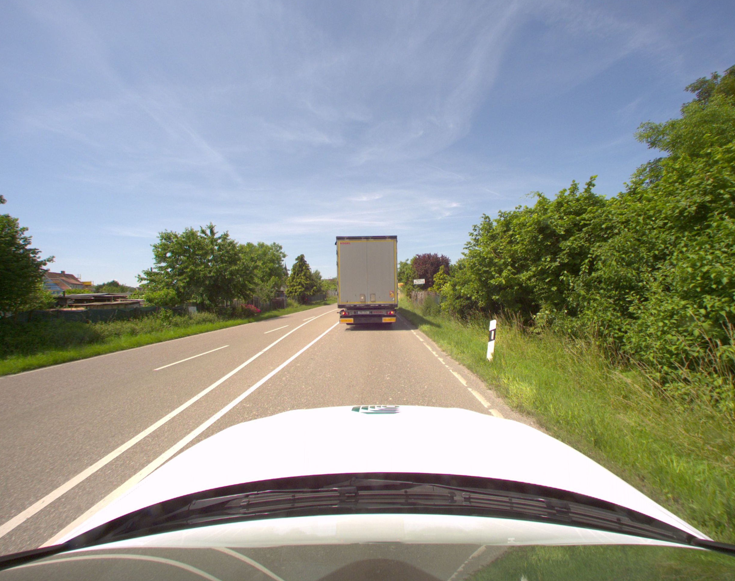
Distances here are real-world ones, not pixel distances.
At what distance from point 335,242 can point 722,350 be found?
1078cm

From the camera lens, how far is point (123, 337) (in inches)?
461

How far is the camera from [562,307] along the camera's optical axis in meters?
7.52

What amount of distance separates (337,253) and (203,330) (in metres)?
8.21

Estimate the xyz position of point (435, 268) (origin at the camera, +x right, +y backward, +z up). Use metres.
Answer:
(9.71, -42.04, 3.10)

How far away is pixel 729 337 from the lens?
3.52 metres

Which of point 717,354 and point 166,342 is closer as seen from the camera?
point 717,354

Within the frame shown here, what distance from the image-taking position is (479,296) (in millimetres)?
10286

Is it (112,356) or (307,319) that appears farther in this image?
(307,319)

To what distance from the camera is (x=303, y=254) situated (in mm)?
44793

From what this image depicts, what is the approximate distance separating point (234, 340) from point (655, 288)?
454 inches

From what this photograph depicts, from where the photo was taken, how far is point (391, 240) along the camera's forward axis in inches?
480

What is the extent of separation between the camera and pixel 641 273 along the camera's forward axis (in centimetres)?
568

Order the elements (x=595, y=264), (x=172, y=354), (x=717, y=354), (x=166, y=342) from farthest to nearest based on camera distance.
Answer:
(x=166, y=342) > (x=172, y=354) > (x=595, y=264) > (x=717, y=354)

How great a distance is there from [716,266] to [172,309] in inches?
780

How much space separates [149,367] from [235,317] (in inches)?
556

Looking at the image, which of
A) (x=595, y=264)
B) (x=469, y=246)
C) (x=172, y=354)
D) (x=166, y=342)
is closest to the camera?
(x=595, y=264)

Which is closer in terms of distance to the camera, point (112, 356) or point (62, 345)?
point (112, 356)

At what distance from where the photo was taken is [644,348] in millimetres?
4425

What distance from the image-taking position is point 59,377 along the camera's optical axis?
20.6 ft

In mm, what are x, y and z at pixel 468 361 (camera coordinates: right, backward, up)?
(2127, -6118, -1472)

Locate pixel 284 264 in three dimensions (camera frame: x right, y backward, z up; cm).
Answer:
(-1823, -6464, 568)

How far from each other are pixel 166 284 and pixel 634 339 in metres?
21.9
